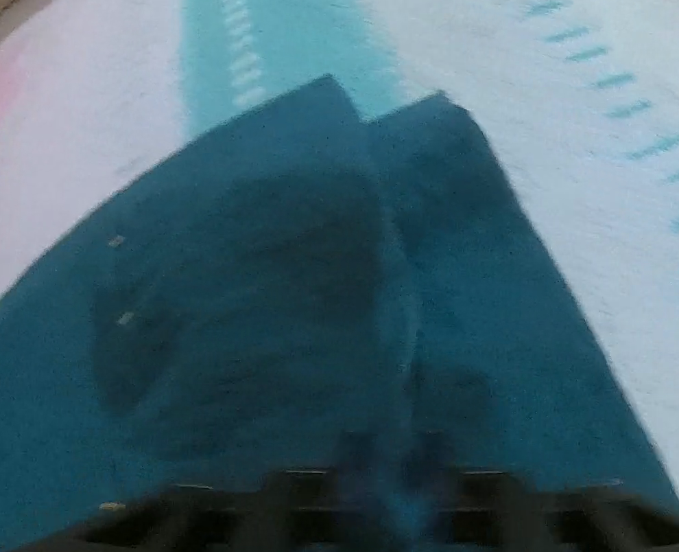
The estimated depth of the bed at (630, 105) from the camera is 0.19 m.
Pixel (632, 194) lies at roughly 0.18 m from the camera.
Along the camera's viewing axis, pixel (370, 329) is 0.16 m out.
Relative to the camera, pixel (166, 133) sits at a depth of 0.28 m.
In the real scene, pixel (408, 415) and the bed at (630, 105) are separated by 0.17 m, point to point.
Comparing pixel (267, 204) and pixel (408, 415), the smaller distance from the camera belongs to pixel (408, 415).
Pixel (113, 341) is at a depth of 0.19 m.
